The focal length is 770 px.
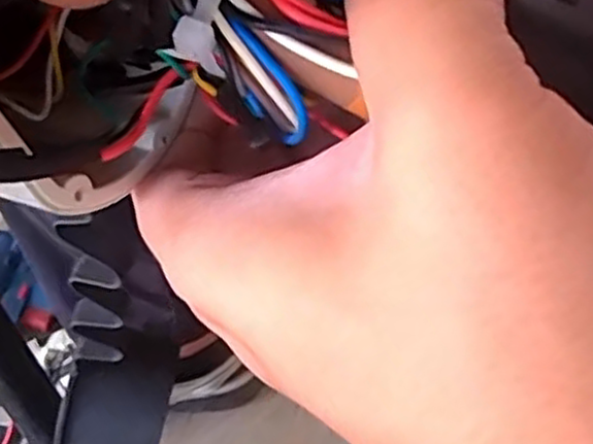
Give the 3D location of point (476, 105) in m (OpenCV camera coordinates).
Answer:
(0.024, -0.015, 0.105)

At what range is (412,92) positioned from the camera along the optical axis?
110 millimetres

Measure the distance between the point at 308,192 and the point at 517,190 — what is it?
3.8cm

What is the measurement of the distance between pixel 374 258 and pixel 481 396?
0.078 feet

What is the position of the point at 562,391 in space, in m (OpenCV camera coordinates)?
(0.033, 0.021, 0.099)

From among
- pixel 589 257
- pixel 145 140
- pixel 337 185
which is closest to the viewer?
pixel 589 257

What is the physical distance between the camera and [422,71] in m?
0.110

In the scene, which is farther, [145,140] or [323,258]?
[145,140]

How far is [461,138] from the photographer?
10.5 centimetres

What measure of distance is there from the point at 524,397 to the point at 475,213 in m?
0.024

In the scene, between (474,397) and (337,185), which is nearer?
(474,397)

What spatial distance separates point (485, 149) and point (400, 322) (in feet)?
0.086

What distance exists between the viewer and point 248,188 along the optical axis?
138 mm

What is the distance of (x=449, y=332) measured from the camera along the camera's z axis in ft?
0.344

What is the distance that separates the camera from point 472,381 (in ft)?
0.339

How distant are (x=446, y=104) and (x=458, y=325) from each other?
29mm

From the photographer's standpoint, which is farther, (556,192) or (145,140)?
(145,140)

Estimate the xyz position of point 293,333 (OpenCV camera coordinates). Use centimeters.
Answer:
(-0.1, 1.8, 12.1)

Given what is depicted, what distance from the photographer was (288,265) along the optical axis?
0.401 feet

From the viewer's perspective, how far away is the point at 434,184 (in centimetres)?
10.6

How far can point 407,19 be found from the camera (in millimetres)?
115

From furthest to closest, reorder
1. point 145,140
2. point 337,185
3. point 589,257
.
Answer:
point 145,140 → point 337,185 → point 589,257
